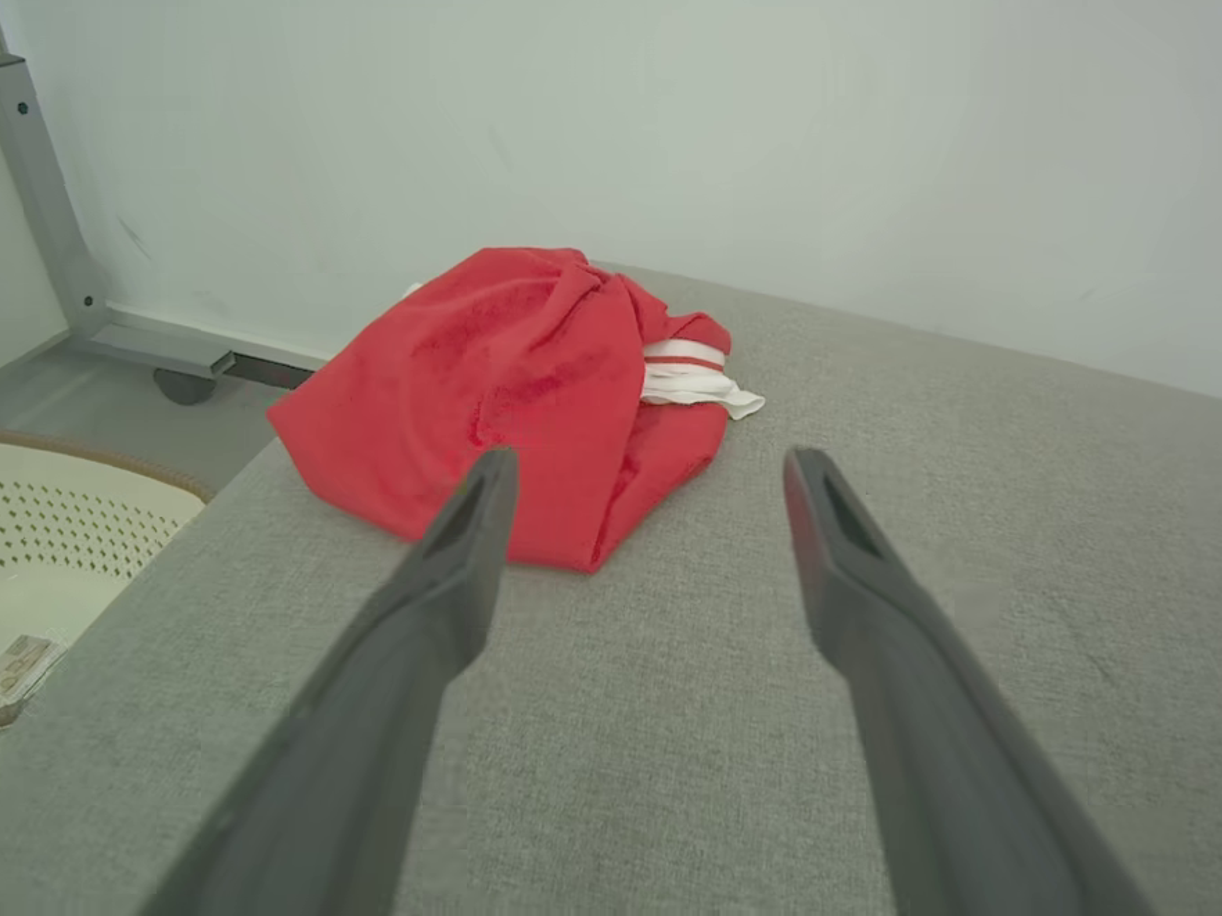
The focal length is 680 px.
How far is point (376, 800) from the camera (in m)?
0.061
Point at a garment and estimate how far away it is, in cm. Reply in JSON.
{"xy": [511, 388], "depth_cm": 27.4}
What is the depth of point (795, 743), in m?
0.215
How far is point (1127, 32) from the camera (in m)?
0.501
